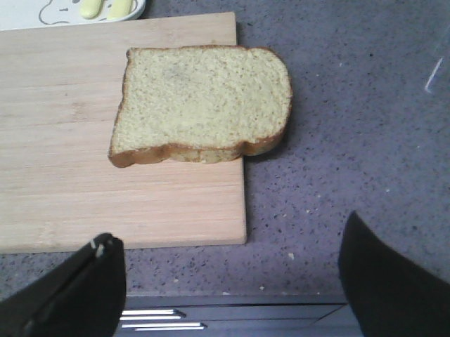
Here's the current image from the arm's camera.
[INFO] finger-to-cutting board at <65, 194> gap: 19.6cm
[INFO] the white tray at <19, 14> horizontal side vs hand: left
[INFO] TCP vertical move in camera frame for the white tray: up
